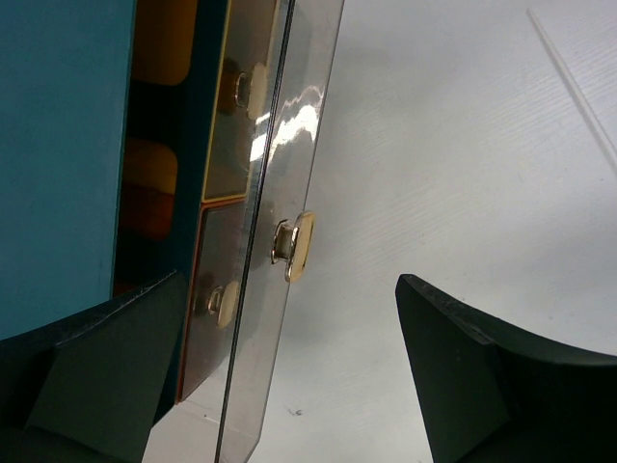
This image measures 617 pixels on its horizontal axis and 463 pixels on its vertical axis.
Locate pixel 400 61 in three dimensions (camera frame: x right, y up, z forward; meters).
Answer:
(0.088, 0.163, 0.345)

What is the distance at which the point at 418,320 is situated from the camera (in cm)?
12.2

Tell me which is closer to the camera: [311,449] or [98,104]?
[98,104]

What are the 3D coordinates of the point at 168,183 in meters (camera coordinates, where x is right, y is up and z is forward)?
(-0.094, 0.037, 0.259)

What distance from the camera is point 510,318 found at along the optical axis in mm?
355

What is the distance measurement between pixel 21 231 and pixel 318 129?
0.267m

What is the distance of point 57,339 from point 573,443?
0.098m

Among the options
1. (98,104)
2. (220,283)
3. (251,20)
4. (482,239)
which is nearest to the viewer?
(98,104)

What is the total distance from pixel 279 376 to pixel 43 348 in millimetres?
399

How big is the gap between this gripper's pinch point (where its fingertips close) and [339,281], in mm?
256

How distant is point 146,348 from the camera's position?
0.113m

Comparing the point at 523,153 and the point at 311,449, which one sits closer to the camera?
the point at 523,153

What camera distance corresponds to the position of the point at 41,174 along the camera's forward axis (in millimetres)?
194

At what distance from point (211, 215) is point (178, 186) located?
30 mm

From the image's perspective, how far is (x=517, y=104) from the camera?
1.061 ft

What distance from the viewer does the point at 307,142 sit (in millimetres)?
383

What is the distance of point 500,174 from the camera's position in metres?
0.337

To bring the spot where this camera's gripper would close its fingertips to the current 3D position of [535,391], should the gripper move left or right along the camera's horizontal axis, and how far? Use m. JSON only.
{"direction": "right", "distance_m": 0.044}

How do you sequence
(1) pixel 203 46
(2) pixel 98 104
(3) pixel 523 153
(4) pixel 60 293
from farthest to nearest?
(3) pixel 523 153 → (1) pixel 203 46 → (4) pixel 60 293 → (2) pixel 98 104

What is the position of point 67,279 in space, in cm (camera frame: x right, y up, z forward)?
(-12.7, -2.2, 20.0)

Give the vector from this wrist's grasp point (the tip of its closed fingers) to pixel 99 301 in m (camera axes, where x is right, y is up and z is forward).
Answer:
(-0.101, -0.016, 0.045)

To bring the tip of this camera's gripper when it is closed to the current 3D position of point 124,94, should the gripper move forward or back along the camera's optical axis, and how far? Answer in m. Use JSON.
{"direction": "forward", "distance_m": 0.023}

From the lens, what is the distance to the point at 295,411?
44.6 cm

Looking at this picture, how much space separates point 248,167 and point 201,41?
99mm

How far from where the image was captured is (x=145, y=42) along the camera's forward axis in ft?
0.788

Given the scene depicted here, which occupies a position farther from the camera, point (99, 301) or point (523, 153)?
point (523, 153)

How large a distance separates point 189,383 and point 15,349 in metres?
0.249
